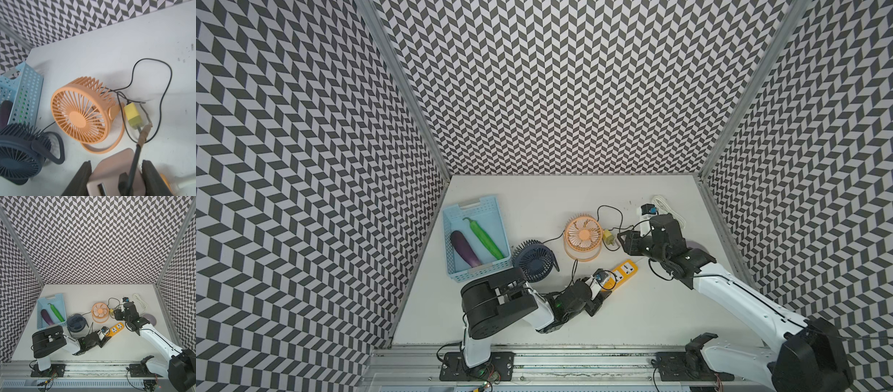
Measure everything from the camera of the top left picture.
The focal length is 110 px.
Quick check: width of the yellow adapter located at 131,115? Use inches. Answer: The yellow adapter located at 131,115 is approximately 1 inch in width.
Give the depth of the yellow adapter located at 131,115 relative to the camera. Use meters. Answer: The distance between the lens and the yellow adapter located at 131,115 is 0.23 meters.
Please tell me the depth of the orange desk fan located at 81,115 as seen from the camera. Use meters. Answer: Seen from the camera, the orange desk fan located at 81,115 lies at a depth of 0.21 meters.
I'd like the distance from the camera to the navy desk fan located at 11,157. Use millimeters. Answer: Seen from the camera, the navy desk fan located at 11,157 lies at a depth of 236 millimeters.
